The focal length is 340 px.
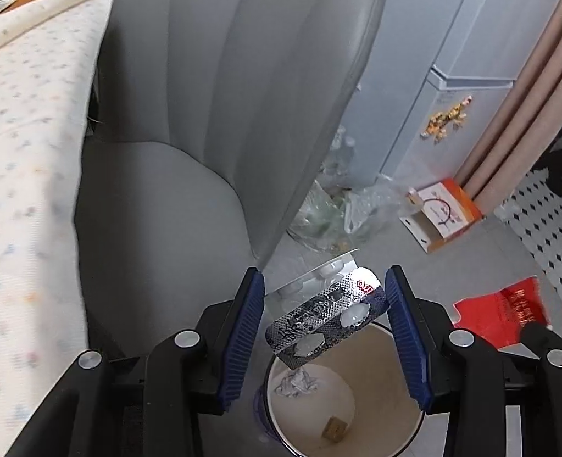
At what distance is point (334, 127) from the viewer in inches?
14.18

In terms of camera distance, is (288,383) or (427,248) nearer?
(288,383)

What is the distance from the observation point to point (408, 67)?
0.78m

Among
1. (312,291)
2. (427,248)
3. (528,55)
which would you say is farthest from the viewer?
(427,248)

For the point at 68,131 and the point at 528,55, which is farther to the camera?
the point at 528,55

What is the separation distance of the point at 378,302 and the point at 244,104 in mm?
429

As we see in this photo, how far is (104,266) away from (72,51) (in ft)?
0.99

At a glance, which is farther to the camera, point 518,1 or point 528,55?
point 528,55

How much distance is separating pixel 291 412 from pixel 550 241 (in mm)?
1470

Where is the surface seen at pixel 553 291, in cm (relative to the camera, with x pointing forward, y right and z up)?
(108.4, 114.5, -31.6)

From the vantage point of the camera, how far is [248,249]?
51.8cm

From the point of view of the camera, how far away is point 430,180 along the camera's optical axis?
3.768ft

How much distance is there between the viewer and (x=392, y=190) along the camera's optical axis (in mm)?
887

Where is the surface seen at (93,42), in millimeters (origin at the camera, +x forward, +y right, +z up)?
(294, -219, 197)

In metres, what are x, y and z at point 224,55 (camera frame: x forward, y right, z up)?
(0.467, -0.093, 0.262)

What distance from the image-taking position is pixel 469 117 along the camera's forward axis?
2.972 ft

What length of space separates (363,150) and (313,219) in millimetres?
300

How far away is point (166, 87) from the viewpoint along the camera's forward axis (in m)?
0.54

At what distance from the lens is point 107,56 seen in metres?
0.49

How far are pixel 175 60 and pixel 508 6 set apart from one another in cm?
77.8

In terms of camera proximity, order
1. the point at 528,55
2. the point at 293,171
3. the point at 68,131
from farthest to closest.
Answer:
the point at 528,55, the point at 293,171, the point at 68,131

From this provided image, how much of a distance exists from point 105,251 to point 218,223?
18.8 cm

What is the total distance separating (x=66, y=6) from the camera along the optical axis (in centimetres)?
30.7
